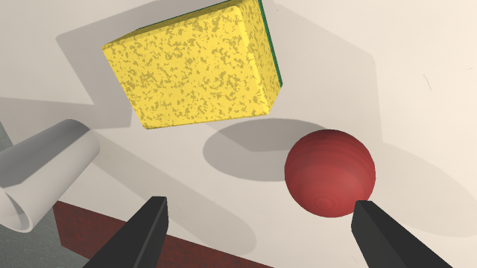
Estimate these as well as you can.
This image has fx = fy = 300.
Measured along the approach axis, the fingertips are short of the ball by 5 centimeters.
The lateral move that lines the hand up with the cup is 17 centimeters to the left.
In this image, the ball sits on the gripper's right.
